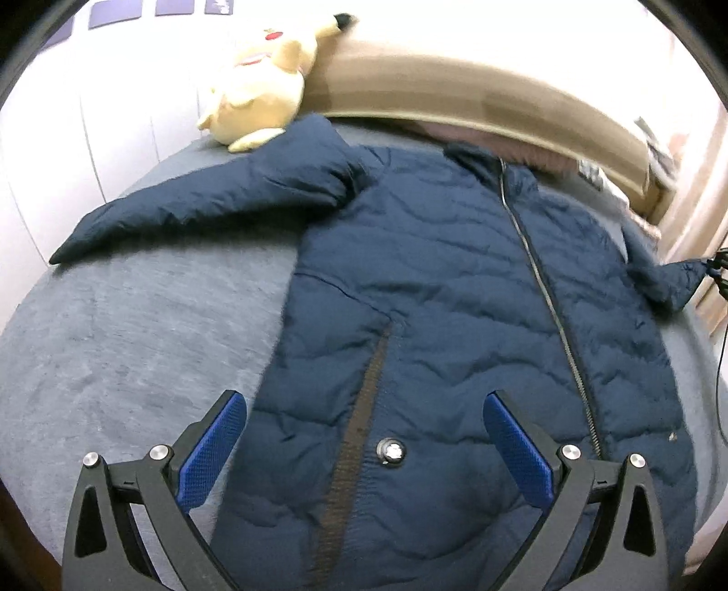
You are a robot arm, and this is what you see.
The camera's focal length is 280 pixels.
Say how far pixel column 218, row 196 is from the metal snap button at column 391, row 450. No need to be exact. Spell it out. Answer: Twenty-four centimetres.
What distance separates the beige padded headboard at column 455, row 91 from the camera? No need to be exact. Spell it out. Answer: Forty-seven centimetres.
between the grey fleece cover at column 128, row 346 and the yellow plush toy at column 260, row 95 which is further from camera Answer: The yellow plush toy.
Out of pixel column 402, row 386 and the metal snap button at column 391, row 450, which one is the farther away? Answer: Pixel column 402, row 386.
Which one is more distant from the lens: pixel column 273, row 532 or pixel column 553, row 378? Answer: Pixel column 553, row 378.
